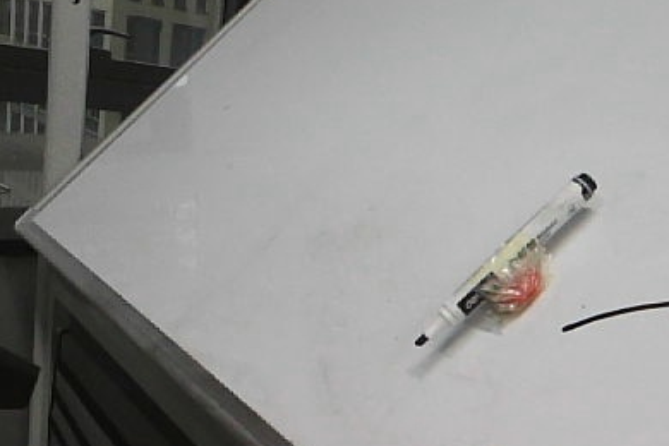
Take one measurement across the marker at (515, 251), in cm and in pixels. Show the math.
True size ≈ 13.7 cm
Opposite edges: (416, 346), (592, 180)
Size in pixels = √((592 - 416)² + (346 - 180)²) = 242 px
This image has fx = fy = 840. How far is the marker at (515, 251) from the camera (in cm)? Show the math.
Distance from the camera = focal length × true size / size in pixels = 840 × 13.7 / 242 = 47.6 cm
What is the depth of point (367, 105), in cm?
69.1
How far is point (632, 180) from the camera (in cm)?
48.9
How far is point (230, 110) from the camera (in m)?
0.818
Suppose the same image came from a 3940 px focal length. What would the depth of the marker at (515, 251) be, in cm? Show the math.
Distance from the camera = focal length × true size / size in pixels = 3940 × 13.7 / 242 = 223.0 cm
